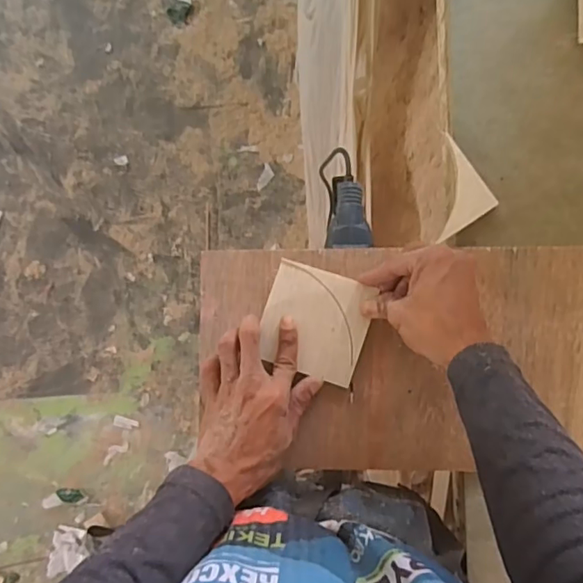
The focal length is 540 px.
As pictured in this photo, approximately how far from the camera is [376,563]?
0.38 meters

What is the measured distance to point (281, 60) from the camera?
1.34 meters

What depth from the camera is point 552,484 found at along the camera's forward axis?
334mm

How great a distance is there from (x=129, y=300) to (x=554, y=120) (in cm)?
105.1

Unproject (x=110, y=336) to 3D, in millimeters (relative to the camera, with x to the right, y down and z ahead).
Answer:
(-441, 112, 1326)

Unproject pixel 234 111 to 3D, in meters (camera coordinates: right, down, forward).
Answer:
(-0.136, -0.434, 1.339)

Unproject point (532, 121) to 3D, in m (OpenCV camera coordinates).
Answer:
(0.240, -0.168, 0.534)

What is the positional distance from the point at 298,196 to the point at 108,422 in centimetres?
72.0

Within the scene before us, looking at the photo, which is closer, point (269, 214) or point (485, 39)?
point (485, 39)

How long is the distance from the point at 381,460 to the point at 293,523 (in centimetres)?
12.4

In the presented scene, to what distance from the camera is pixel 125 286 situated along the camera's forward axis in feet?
4.38

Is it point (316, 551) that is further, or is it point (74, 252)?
point (74, 252)

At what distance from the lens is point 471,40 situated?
21.40 inches

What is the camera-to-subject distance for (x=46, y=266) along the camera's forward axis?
1340mm

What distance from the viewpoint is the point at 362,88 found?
113.8cm

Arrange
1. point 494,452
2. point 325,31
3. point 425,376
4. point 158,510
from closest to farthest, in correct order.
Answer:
point 494,452 < point 158,510 < point 425,376 < point 325,31

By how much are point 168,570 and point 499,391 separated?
27.0cm

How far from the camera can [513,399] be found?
1.217 ft

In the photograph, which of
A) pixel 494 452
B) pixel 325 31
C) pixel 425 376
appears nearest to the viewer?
pixel 494 452

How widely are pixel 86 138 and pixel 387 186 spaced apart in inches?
29.09

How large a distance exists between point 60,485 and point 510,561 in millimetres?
1221

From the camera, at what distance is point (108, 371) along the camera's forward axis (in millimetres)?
1320

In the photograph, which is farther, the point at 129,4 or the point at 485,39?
the point at 129,4
